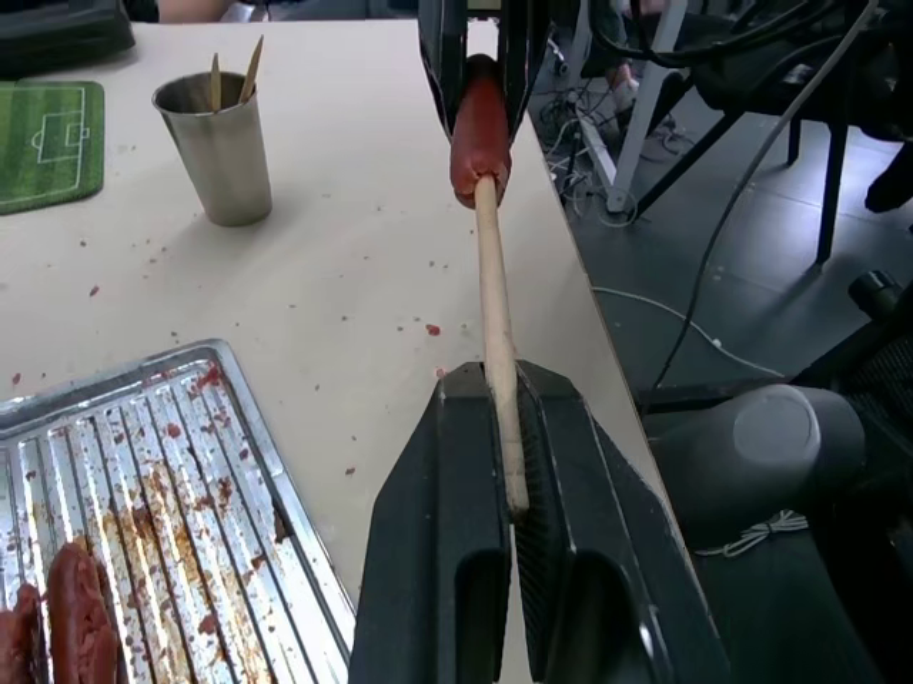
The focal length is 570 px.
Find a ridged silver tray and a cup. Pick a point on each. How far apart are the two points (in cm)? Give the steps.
Ridged silver tray: at (150, 462), depth: about 25.8 cm
Cup: at (220, 143), depth: about 34.9 cm
Gap across the image: about 18.1 cm
Depth gap = 34.9 - 25.8 = 9.1 cm
Total distance = sqrt(gap across the image^2 + depth gap^2) = sqrt(18.1^2 + 9.1^2) = 20.3 cm
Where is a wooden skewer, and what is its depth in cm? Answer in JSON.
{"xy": [495, 314], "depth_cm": 9.7}
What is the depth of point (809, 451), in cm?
40.5
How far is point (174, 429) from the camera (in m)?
0.270
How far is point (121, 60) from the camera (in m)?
0.578
